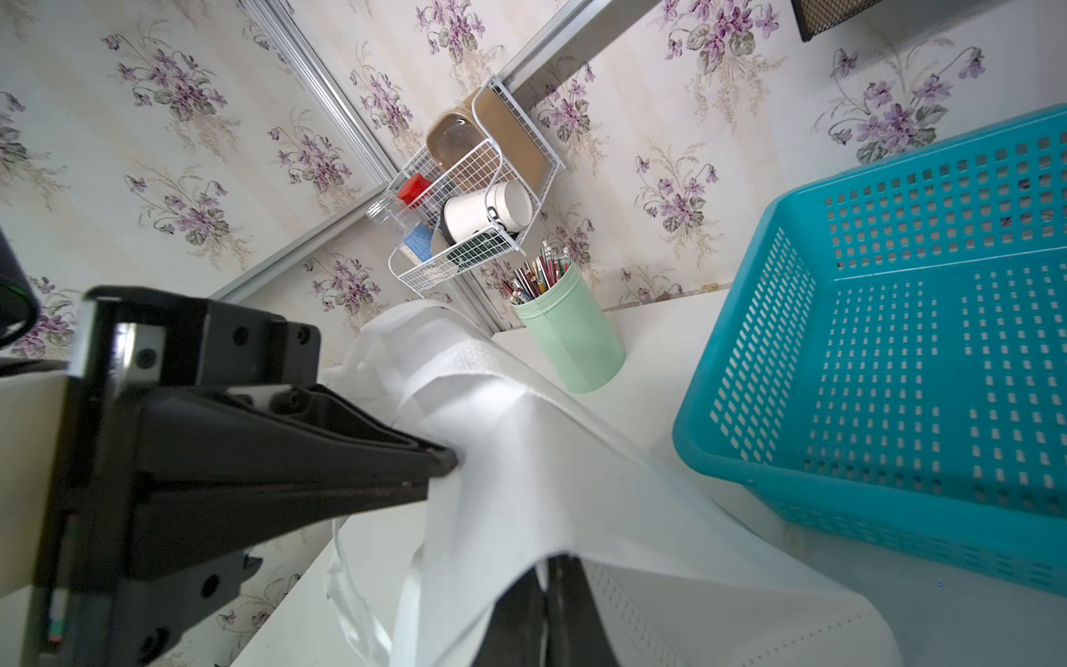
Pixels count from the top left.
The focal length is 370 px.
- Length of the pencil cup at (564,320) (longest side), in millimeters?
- 151 mm end to end.
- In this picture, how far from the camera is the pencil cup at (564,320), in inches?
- Depth: 19.2 in.
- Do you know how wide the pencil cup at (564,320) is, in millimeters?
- Best guess: 96 mm.
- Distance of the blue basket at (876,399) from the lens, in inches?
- Maybe 12.1 in.
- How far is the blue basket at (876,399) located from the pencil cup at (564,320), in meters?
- It comes to 0.309 m.
